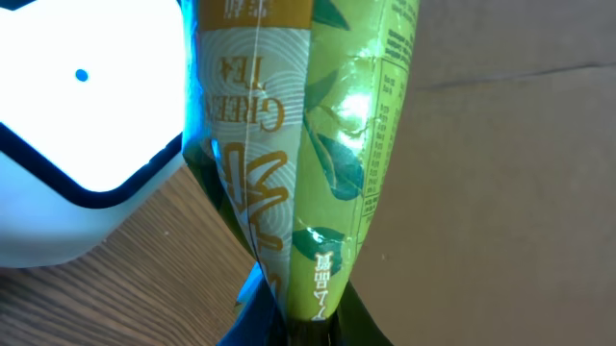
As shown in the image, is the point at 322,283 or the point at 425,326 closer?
the point at 322,283

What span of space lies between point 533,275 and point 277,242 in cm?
30.9

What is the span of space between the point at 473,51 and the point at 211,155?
16.4cm

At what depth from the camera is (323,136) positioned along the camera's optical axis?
0.061 m

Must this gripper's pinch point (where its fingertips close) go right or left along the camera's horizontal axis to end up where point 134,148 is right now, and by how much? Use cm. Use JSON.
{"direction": "left", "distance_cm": 6.7}

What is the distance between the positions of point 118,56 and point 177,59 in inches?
0.85

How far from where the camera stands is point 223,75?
0.203 feet

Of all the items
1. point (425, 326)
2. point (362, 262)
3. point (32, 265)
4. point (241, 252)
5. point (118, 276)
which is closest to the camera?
point (32, 265)

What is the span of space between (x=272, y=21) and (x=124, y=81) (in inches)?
3.25

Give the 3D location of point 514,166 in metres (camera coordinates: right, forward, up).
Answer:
(0.142, 0.210, 0.003)

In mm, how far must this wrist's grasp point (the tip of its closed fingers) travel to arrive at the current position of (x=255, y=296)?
24

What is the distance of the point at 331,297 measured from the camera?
66 millimetres

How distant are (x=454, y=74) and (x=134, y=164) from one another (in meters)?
0.175

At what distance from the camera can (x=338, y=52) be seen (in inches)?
2.29

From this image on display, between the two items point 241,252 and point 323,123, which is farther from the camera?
point 241,252

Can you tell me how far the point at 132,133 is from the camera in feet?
0.393

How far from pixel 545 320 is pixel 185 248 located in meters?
0.357

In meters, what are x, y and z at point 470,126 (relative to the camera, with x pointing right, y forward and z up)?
(0.107, 0.201, 0.029)

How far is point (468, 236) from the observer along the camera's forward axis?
269mm

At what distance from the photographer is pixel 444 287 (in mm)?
330

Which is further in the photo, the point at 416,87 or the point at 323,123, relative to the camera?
the point at 416,87

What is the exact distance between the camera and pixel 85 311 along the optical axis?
168mm

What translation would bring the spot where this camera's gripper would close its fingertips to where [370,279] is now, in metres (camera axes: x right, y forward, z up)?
(0.076, 0.270, -0.091)

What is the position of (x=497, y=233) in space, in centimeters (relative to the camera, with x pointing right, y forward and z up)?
(15.8, 25.5, -5.1)

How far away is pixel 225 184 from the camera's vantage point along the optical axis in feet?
0.222

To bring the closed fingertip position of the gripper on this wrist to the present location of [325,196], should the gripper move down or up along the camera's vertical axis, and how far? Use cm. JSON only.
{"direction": "up", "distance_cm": 3.0}

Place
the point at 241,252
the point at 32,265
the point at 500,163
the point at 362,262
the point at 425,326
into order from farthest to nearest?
the point at 425,326 > the point at 362,262 > the point at 241,252 > the point at 500,163 > the point at 32,265
